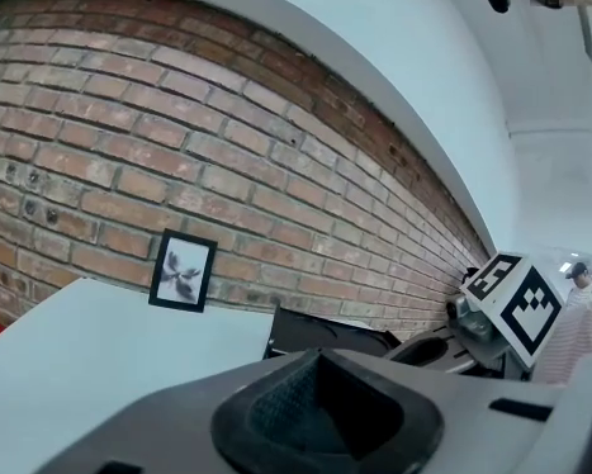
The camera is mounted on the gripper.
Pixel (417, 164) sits 68.1 centimetres from the camera.
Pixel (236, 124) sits 40.0 centimetres from the camera.
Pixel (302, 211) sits 49.1 centimetres from the camera.
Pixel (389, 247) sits 65.2 centimetres from the camera.
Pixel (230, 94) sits 38.3 centimetres from the camera.
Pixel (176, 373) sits 19.6 centimetres from the camera.
